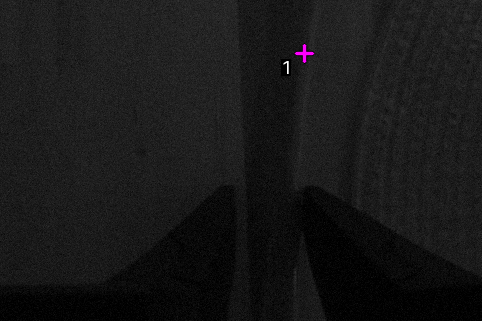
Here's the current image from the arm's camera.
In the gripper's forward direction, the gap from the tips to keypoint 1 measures 2.1 cm.
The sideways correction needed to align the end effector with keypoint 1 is 1.0 cm to the right.
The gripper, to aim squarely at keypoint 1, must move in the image up.
